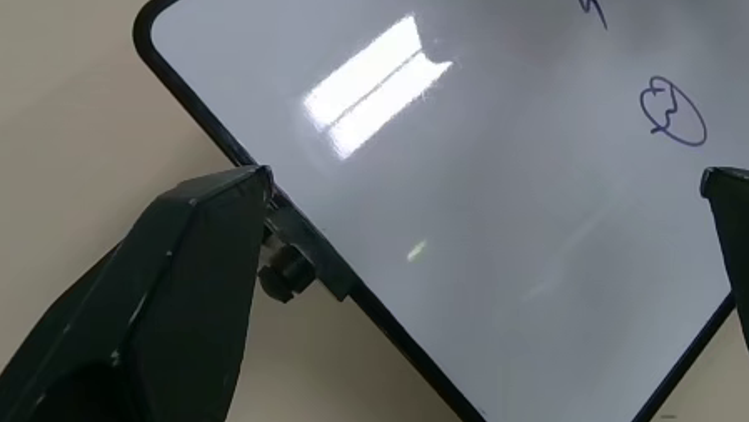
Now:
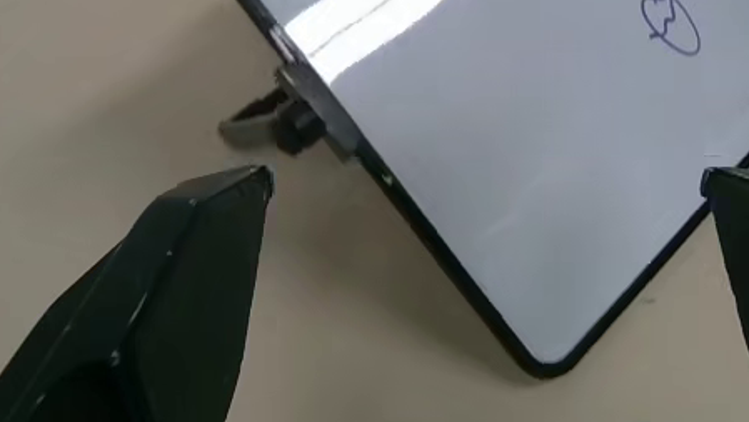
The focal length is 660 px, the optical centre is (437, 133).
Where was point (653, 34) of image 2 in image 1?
[654, 128]
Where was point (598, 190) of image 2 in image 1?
[605, 304]
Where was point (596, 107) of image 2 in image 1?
[597, 214]
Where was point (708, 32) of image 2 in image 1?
[713, 122]
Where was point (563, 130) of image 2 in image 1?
[563, 244]
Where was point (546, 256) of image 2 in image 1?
[553, 380]
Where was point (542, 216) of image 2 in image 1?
[547, 337]
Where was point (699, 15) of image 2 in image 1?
[703, 104]
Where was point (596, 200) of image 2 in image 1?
[604, 315]
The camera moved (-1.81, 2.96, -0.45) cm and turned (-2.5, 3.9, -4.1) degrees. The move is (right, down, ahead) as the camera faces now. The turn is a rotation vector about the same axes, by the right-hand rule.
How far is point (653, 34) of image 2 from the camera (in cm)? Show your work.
In image 1: (654, 128)
Lens distortion: small
Without the rotation = (654, 128) rotated by (2.5, -3.9, 4.1) degrees = (606, 113)
Disparity in y = 113 − 34 = 79 px
Pixels from centre = 113 − 133 = -20 px
Depth = (focal length × move down − pixels from centre × move ahead) ÷ disparity = (660 × 2.96 − (-20) × (-0.45)) ÷ 79 = (1953.6 − 9) ÷ 79 = 1944.6 ÷ 79 = 24.6 cm
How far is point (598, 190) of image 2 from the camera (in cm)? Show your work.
In image 1: (605, 304)
Lens distortion: small
Without the rotation = (605, 304) rotated by (2.5, -3.9, 4.1) degrees = (545, 281)
Disparity in y = 281 − 190 = 91 px
Pixels from centre = 281 − 133 = 148 px
Depth = (focal length × move down − pixels from centre × move ahead) ÷ disparity = (660 × 2.96 − 148 × (-0.45)) ÷ 91 = (1953.6 − (-66.6)) ÷ 91 = 2020.2 ÷ 91 = 22.2 cm
